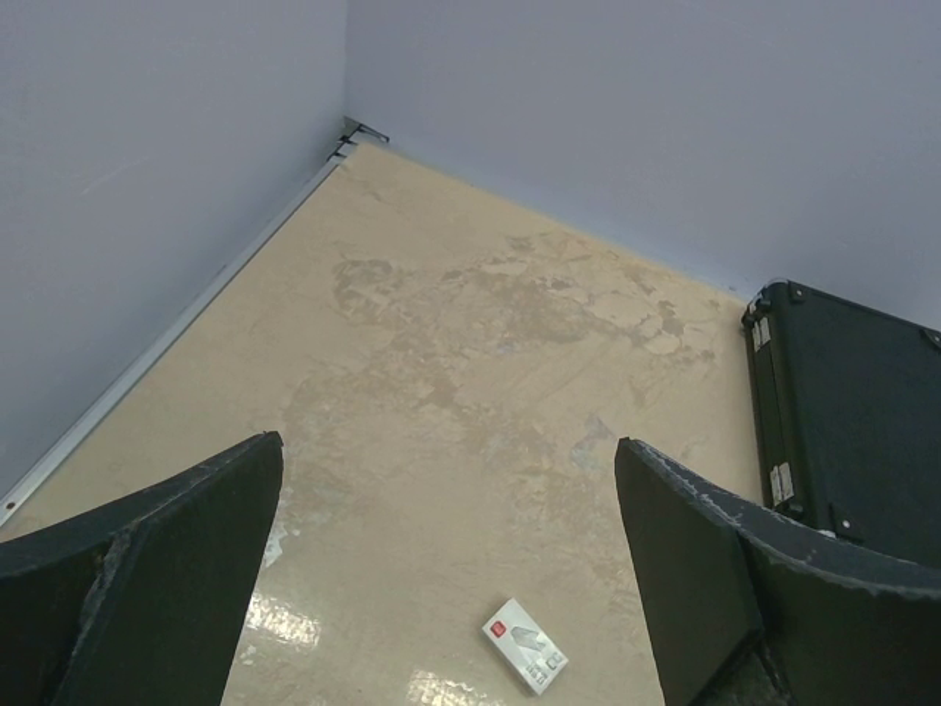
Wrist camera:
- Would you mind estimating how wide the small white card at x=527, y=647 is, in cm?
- 3.0 cm
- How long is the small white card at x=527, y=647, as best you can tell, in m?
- 0.054 m
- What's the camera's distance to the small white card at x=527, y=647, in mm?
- 370 mm
